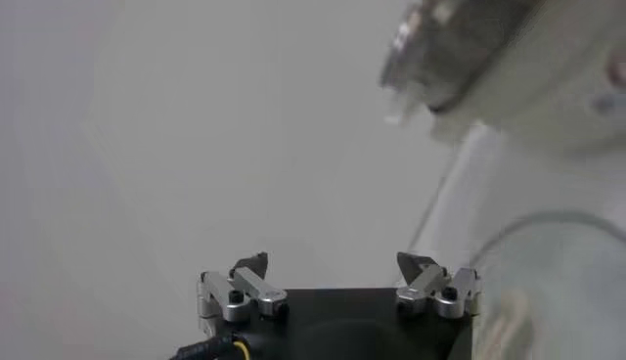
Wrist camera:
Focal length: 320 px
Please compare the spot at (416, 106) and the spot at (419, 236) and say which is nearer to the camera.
the spot at (416, 106)
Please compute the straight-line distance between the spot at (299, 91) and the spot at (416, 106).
about 37.3 cm
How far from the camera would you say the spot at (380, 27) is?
about 63.7 cm
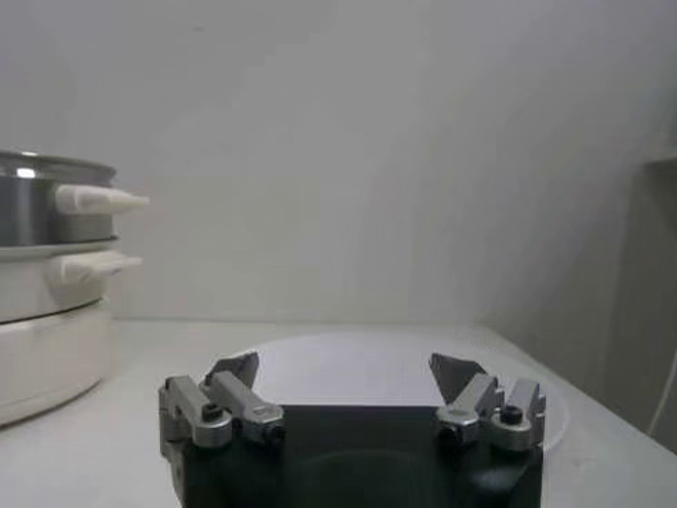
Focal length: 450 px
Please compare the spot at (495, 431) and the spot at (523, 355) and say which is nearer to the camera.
the spot at (495, 431)
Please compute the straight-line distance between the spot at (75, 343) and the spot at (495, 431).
about 38.3 cm
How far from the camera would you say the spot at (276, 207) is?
about 73.4 cm
